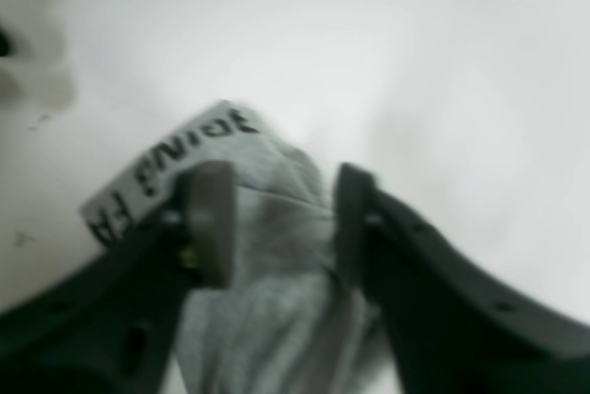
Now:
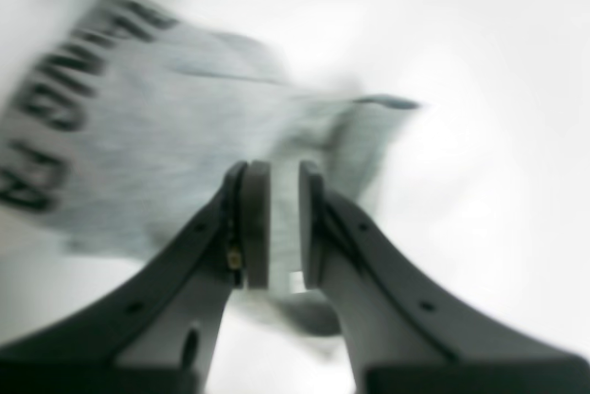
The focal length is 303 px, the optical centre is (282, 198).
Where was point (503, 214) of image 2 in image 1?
[572, 184]
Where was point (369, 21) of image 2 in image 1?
[362, 62]
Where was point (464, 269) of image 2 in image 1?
[552, 253]
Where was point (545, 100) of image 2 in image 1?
[569, 59]
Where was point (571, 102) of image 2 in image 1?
out of view
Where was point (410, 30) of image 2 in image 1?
[401, 54]
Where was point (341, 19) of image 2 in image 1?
[337, 70]
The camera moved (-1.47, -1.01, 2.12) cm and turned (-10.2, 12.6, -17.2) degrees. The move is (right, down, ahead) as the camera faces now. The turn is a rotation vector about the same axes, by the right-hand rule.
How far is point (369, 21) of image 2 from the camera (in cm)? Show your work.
Same point in image 1: (362, 62)
Lens distortion: small
Corrected for the turn = (362, 62) rotated by (10.2, -12.6, 17.2) degrees = (345, 23)
Parallax in x = 345 - 369 = -24 px
Pixels from centre = 345 - 282 = 63 px
Depth = (focal length * move right - pixels from centre * move ahead) / parallax = (303 * (-1.47) - 63 * 2.12) / (-24) = (-445.41 - 133.56) / (-24) = -578.97 / (-24) = 24.1 cm
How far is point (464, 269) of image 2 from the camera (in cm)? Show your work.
Same point in image 1: (552, 253)
Lens distortion: small
Corrected for the turn = (552, 253) rotated by (10.2, -12.6, 17.2) degrees = (430, 250)
Parallax in x = 430 - 464 = -34 px
Pixels from centre = 430 - 282 = 148 px
Depth = (focal length * move right - pixels from centre * move ahead) / parallax = (303 * (-1.47) - 148 * 2.12) / (-34) = (-445.41 - 313.76) / (-34) = -759.17 / (-34) = 22.3 cm
